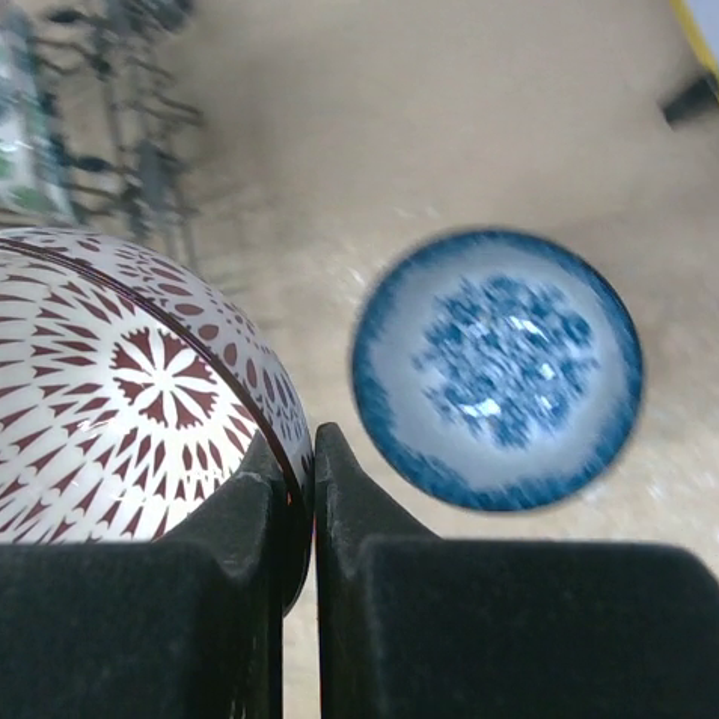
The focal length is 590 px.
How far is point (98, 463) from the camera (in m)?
0.174
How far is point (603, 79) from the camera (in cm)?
29.4
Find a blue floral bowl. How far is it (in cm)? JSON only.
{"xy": [498, 361], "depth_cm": 27.8}
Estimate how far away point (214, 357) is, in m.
0.108
